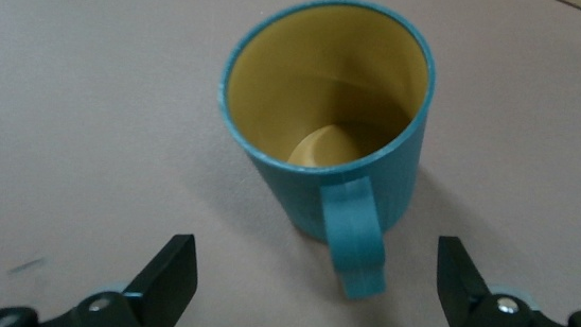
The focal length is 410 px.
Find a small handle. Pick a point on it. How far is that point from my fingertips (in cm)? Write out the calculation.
Where the fingertips would meet: at (316, 260), depth ≈ 16.4 cm
Small handle: at (350, 210), depth ≈ 13.7 cm
Ahead = object depth - fingertip depth = 13.7 - 16.4 = -2.7 cm
Right of the fingertips ≈ 1.3 cm
Down from the fingertips ≈ -2.7 cm
Distance = sqrt(ahead^2 + right^2 + down^2) = sqrt((-2.7)^2 + 1.3^2 + (-2.7)^2) = 4.0 cm
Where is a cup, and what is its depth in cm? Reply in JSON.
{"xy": [326, 88], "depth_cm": 22.3}
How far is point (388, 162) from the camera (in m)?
0.146
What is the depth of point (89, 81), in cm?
30.0
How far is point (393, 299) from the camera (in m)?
0.196
